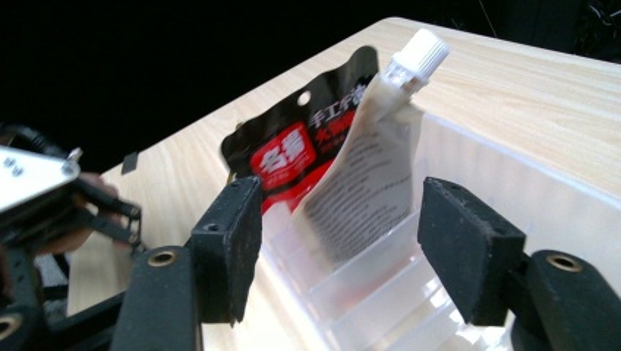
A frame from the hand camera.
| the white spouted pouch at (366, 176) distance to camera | 7 in |
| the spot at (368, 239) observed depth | 8 in |
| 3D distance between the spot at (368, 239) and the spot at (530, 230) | 4 in |
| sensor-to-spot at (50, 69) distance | 32 in |
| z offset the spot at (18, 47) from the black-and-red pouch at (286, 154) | 23 in |
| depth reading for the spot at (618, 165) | 10 in |
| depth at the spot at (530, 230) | 7 in |
